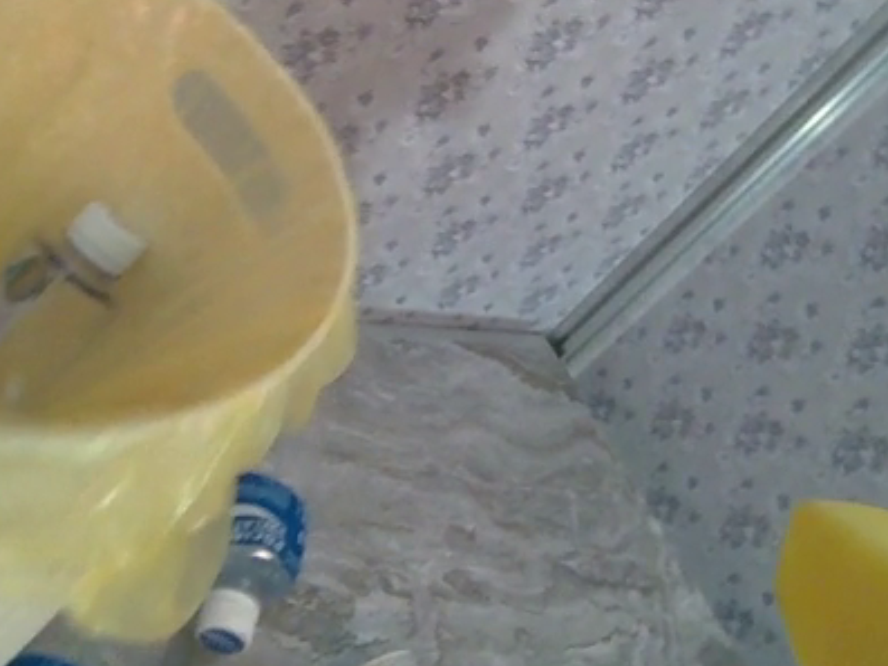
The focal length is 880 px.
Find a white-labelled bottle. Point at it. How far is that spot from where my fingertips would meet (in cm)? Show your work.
Where the fingertips would meet: at (347, 552), depth ≈ 9.3 cm
White-labelled bottle: at (258, 577), depth ≈ 48.1 cm
Forward = object depth - fingertip depth = 48.1 - 9.3 = 38.8 cm
Right of the fingertips ≈ -4.4 cm
Down from the fingertips ≈ 16.0 cm
Straight-line distance = √(forward² + right² + down²) = √(38.8² + (-4.4)² + 16.0²) = 42.2 cm
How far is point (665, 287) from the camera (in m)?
0.886
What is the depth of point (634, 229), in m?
0.857
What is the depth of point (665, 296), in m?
0.888
